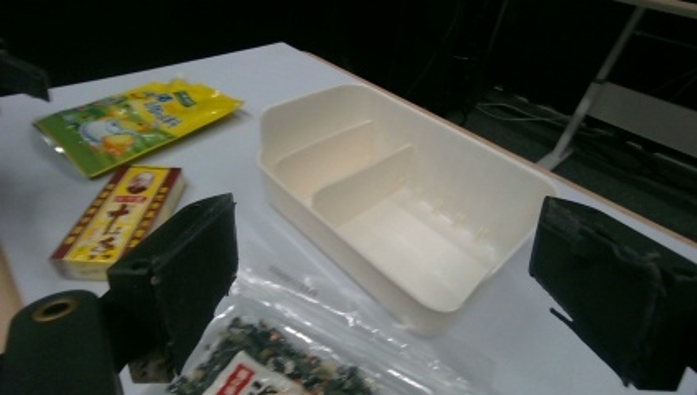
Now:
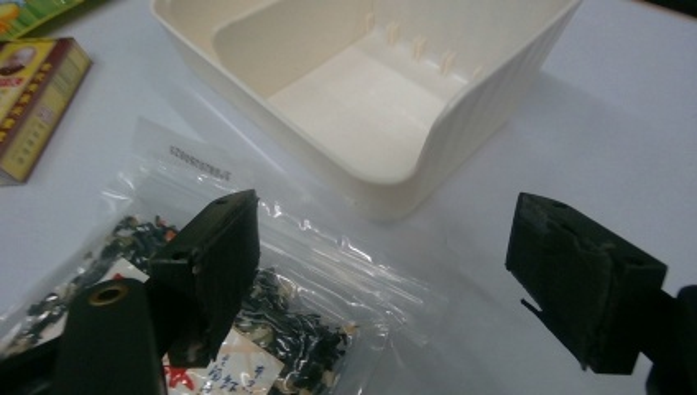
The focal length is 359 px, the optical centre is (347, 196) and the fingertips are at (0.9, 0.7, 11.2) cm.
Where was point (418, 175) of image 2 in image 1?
[462, 307]
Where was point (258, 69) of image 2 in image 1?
[334, 213]
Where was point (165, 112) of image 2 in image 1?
[253, 234]
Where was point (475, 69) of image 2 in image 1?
[479, 228]
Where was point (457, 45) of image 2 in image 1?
[468, 210]
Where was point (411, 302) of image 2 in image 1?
out of view
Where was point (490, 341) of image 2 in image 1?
out of view
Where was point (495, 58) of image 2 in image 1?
[494, 224]
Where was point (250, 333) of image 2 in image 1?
out of view
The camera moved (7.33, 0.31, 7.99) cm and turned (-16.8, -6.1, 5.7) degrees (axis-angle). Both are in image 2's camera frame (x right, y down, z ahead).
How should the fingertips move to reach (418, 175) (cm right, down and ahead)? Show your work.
Same point in image 1: (462, 307)
Lens distortion: small
Corrected for the turn = (462, 307) rotated by (16.8, 6.1, -5.7) degrees = (506, 187)
Shift in x = 506 − 418 = 88 px
Pixels from centre = 506 − 347 = 159 px
Depth = (focal length × move right − pixels from centre × move ahead) ÷ shift = (359 × 7.33 − 159 × 7.99) ÷ 88 = (2631.47 − 1270.41) ÷ 88 = 1361.06 ÷ 88 = 15.5 cm
Right of the camera = (x − centre x) × depth ÷ focal length = (418 − 347) × 15.5 ÷ 359 = 3.1 cm
Down from the camera = (y − centre y) × depth ÷ focal length = (175 − 196) × 15.5 ÷ 359 = -0.9 cm
Offset = (right, down, depth) − fingertips = (3.1, -0.9, 15.5) − (0.9, 0.7, 11.2) = (2.2, -1.6, 4.3) cm
Between the fingers? no
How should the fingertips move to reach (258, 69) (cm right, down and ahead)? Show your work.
Same point in image 1: (334, 213)
Lens distortion: small
Corrected for the turn = (334, 213) rotated by (16.8, 6.1, -5.7) degrees = (369, 105)
Shift in x = 369 − 258 = 111 px
Pixels from centre = 369 − 347 = 22 px
Depth = (focal length × move right − pixels from centre × move ahead) ÷ shift = (359 × 7.33 − 22 × 7.99) ÷ 111 = (2631.47 − 175.78) ÷ 111 = 2455.69 ÷ 111 = 22.1 cm
Right of the camera = (x − centre x) × depth ÷ focal length = (258 − 347) × 22.1 ÷ 359 = -5.5 cm
Down from the camera = (y − centre y) × depth ÷ focal length = (69 − 196) × 22.1 ÷ 359 = -7.8 cm
Offset = (right, down, depth) − fingertips = (-5.5, -7.8, 22.1) − (0.9, 0.7, 11.2) = (-6.4, -8.5, 10.9) cm
Between the fingers? no
